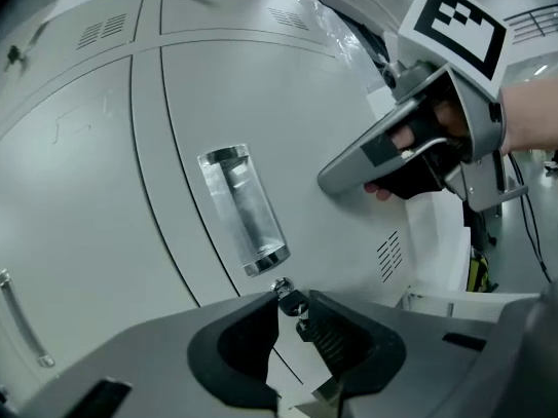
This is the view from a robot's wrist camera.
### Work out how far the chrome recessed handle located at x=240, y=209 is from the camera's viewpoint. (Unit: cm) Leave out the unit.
12.4

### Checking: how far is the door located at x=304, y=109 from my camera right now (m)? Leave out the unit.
0.160

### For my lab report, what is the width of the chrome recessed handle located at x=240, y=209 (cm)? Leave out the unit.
4.2

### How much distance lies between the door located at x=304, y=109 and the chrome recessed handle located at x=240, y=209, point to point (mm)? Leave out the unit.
136

